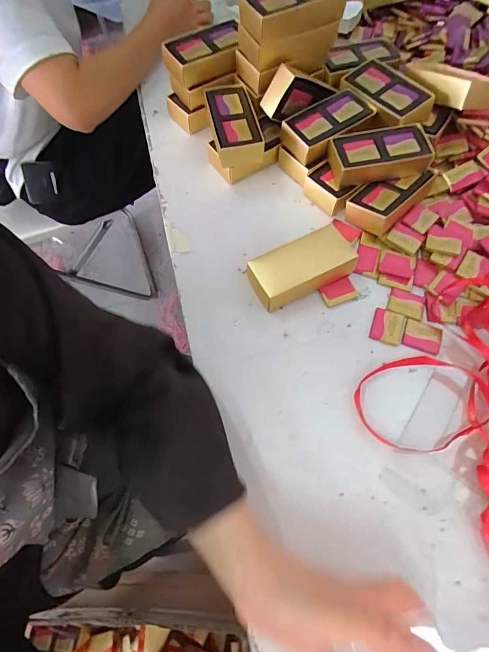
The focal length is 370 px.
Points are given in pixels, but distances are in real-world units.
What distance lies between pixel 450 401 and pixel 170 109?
55.1 centimetres

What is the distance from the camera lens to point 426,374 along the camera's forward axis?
1.311 ft

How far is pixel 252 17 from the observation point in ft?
1.499

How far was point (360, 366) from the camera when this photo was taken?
0.398 m

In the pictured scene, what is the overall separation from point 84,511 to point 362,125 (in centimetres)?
54.8

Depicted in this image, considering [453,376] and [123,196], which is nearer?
[453,376]

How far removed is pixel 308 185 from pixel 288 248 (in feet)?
0.410

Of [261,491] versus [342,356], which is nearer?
[261,491]

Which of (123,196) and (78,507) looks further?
(123,196)

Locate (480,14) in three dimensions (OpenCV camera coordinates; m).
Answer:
(0.368, -0.485, 0.580)

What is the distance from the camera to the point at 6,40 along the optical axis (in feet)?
1.645

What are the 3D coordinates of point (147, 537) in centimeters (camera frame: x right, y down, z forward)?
(-11.6, 25.4, 44.8)

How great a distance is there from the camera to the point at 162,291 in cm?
138.3

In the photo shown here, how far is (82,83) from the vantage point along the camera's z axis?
0.538m

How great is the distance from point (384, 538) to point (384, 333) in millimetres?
201

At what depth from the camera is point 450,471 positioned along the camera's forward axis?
35.3 cm

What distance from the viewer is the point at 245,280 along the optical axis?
1.484 feet

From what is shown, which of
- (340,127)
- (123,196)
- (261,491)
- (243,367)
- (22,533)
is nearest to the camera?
(22,533)

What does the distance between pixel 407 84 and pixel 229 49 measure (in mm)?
241

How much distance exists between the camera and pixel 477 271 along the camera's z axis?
0.437 metres

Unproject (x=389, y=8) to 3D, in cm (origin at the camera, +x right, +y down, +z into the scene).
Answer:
(25.6, -55.8, 65.4)

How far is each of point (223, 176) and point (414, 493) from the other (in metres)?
0.436

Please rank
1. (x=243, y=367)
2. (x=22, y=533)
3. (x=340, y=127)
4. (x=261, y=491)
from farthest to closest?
(x=340, y=127) > (x=243, y=367) > (x=261, y=491) > (x=22, y=533)
